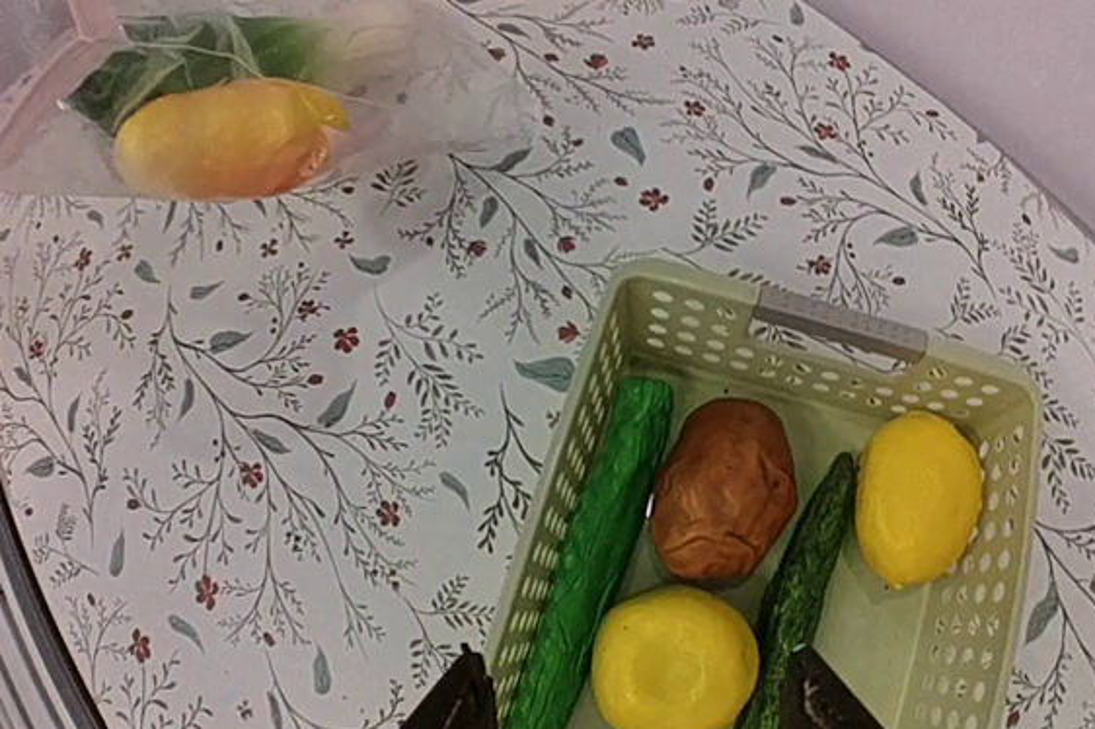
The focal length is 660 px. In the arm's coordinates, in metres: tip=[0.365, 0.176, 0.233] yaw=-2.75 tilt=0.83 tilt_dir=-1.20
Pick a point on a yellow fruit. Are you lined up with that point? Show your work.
Yellow fruit: pixel (673, 650)
Where the gripper would land if lowered vertically: (626, 630)
Error right in the image ~ 0.019 m
Error up in the image ~ -0.009 m
Image right, in the arm's axes = (cos(yaw), sin(yaw)) = (cos(-2.75), sin(-2.75)) = (-0.924, -0.382)
Image up, in the arm's axes = (-sin(yaw), cos(yaw)) = (0.382, -0.924)
Move = error right * image right + error up * image up = 0.019 * (-0.924, -0.382) + (-0.009) * (0.382, -0.924) = (-0.021, 0.001) m
New position = tip + move = (0.365, 0.176) + (-0.021, 0.001) = (0.344, 0.177) m
Length of the move = sqrt((-0.021)**2 + 0.001**2) = 0.021 m
Lined up (within 0.02 m)? 0.021 >= 0.02, so no
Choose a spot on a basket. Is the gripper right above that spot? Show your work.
Basket: pixel (924, 653)
Where the gripper would land if lowered vertically: (626, 630)
Error right in the image ~ 0.149 m
Error up in the image ~ -0.026 m
Image right, in the arm's axes = (cos(yaw), sin(yaw)) = (cos(-2.75), sin(-2.75)) = (-0.924, -0.382)
Image up, in the arm's axes = (-sin(yaw), cos(yaw)) = (0.382, -0.924)
Move = error right * image right + error up * image up = 0.149 * (-0.924, -0.382) + (-0.026) * (0.382, -0.924) = (-0.148, -0.033) m
New position = tip + move = (0.365, 0.176) + (-0.148, -0.033) = (0.217, 0.143) m
Length of the move = sqrt((-0.148)**2 + (-0.033)**2) = 0.152 m
Lined up (within 0.02 m)? 0.152 >= 0.02, so no
